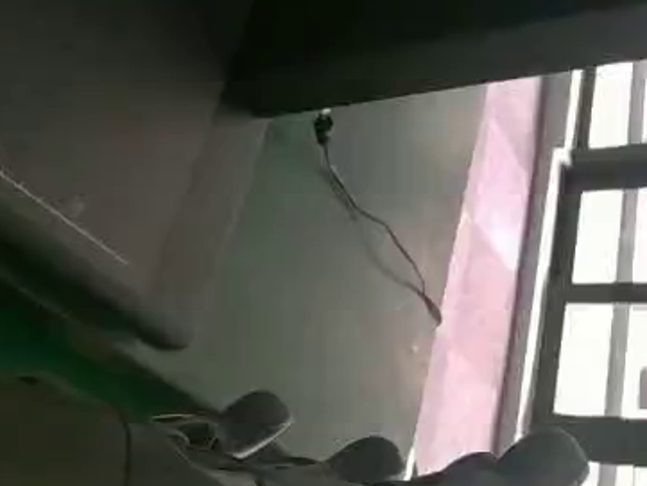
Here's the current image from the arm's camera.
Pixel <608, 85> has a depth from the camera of 3.14 m.
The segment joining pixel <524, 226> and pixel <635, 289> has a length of 0.45 m.
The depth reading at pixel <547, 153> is 2.79 m.
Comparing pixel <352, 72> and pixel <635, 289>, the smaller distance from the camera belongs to pixel <352, 72>.
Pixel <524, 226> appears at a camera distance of 2.73 m.
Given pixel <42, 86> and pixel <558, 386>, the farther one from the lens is pixel <558, 386>.
